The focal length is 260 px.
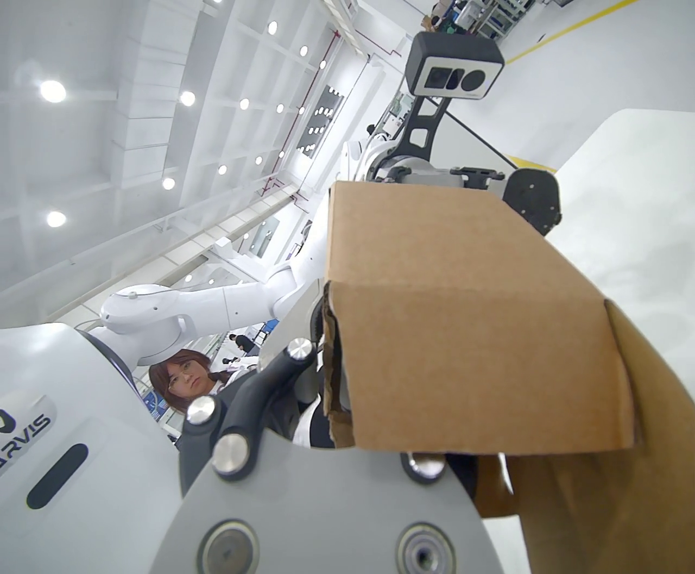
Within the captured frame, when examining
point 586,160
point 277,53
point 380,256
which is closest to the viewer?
point 380,256

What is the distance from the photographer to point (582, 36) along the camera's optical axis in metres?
1.430

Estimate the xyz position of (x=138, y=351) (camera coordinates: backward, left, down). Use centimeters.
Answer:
(-42.2, 34.7, 13.9)

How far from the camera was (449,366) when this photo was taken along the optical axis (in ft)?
0.209

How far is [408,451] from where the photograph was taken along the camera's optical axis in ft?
0.181

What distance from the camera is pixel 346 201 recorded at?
120 millimetres

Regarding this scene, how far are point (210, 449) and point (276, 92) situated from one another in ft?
23.316

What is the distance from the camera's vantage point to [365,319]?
0.069 meters

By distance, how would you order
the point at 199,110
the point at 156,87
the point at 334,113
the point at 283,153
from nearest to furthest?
the point at 156,87, the point at 199,110, the point at 334,113, the point at 283,153

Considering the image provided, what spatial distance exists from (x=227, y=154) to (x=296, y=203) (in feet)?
5.931

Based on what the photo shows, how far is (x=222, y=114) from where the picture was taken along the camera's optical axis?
4820 millimetres

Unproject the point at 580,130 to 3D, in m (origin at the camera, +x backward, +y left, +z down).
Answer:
(-1.085, -1.078, -0.633)

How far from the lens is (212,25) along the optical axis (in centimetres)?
369.1

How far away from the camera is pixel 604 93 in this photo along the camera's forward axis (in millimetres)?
1055

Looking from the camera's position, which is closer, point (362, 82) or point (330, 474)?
point (330, 474)

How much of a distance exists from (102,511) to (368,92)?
6.766m

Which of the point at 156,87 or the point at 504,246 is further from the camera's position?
the point at 156,87

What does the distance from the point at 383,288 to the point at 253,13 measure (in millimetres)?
6011

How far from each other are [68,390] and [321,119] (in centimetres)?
708.1

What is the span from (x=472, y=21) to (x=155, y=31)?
13.421 ft

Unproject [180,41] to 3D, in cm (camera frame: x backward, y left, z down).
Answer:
(-349.1, 234.3, -330.3)

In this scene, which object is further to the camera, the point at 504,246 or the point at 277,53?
the point at 277,53

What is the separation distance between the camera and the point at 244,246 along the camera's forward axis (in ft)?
21.380
